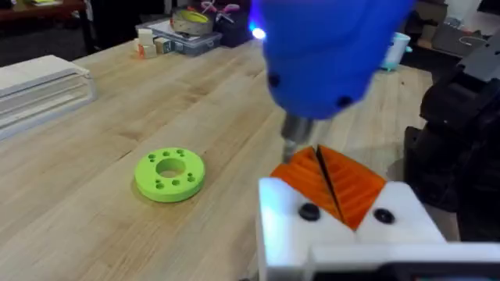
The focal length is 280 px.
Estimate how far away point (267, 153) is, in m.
0.45
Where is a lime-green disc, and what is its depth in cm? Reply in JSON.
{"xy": [170, 168], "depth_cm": 39.0}
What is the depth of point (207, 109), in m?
0.53
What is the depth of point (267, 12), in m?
0.09
